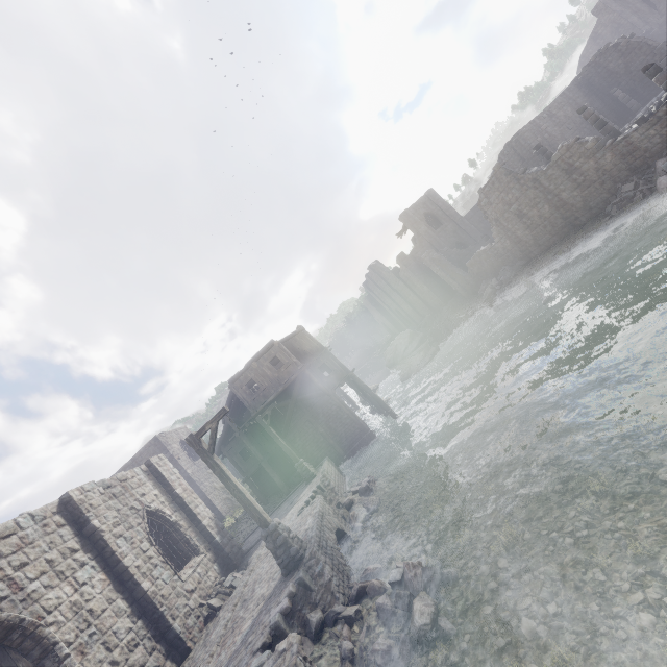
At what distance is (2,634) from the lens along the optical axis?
25.9 ft

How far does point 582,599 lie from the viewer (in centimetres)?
490

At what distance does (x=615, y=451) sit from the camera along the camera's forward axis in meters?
6.79

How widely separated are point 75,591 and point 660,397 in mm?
15805

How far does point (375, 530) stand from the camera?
37.8 ft

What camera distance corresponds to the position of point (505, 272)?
98.7 ft

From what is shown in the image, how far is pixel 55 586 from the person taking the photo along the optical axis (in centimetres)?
930

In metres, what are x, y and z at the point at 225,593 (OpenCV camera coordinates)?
(-4.03, 9.72, 12.47)

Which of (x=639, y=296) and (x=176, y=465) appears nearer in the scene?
(x=639, y=296)

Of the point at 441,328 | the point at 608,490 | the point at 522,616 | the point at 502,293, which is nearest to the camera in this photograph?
the point at 522,616

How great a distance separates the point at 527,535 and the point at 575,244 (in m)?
21.5

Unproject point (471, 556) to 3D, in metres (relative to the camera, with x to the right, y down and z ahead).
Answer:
(3.01, 4.84, 7.26)

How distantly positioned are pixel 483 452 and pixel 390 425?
13.6 metres

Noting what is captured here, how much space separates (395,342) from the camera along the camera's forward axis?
46.4 meters

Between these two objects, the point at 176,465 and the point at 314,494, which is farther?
the point at 176,465

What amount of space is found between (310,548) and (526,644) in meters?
5.74

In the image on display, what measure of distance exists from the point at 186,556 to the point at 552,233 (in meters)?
30.2

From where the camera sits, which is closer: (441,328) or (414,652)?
(414,652)

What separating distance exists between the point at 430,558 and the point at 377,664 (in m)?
2.42

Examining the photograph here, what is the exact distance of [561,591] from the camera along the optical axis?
522cm

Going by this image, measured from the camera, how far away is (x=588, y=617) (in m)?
4.65

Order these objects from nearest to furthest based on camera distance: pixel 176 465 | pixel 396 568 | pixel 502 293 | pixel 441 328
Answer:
pixel 396 568
pixel 502 293
pixel 176 465
pixel 441 328

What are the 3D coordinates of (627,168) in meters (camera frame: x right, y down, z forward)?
(16.21, -9.09, 18.36)
